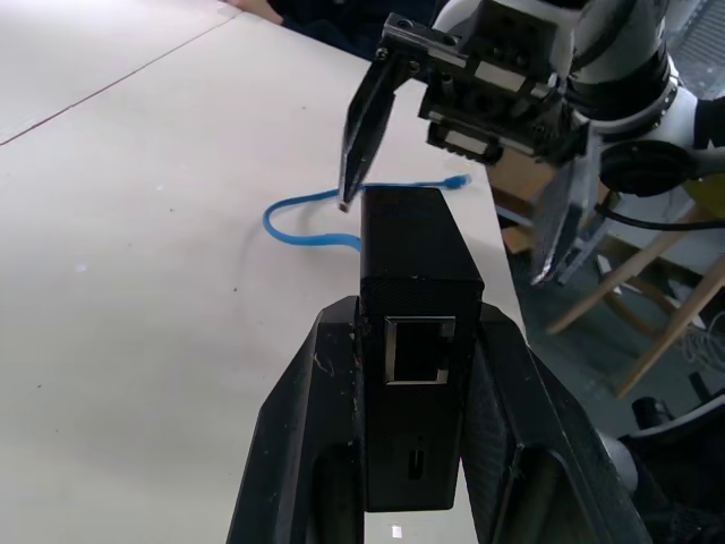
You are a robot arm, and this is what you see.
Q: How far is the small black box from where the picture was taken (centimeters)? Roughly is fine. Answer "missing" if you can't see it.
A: Approximately 8 cm.
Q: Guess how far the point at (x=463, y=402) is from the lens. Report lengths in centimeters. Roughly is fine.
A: Approximately 8 cm.
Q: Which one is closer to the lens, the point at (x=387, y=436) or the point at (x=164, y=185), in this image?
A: The point at (x=387, y=436).
